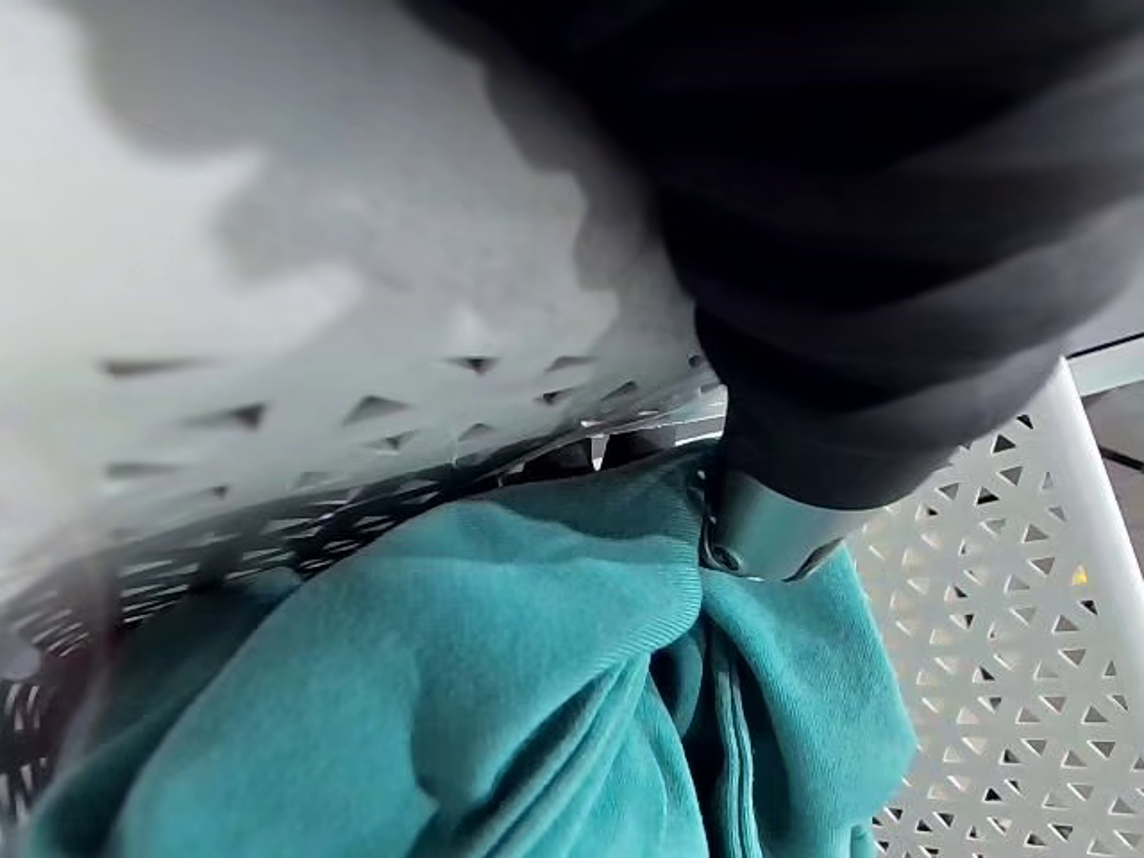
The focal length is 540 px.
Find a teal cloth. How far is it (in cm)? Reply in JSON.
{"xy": [522, 678], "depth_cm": 7.1}
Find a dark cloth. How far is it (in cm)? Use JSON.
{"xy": [896, 183], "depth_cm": 4.5}
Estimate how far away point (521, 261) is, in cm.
5.6
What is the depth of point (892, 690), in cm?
10.6
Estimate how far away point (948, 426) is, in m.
0.062
